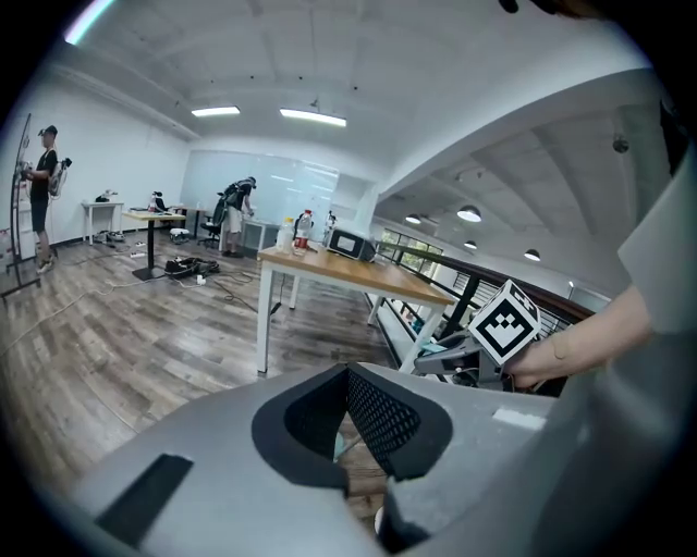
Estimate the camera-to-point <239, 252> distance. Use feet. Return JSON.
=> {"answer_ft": 10.6}
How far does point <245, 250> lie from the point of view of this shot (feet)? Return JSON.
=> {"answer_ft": 11.8}
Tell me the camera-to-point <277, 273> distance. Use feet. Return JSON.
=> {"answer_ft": 9.0}
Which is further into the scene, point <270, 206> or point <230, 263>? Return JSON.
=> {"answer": "point <270, 206>"}
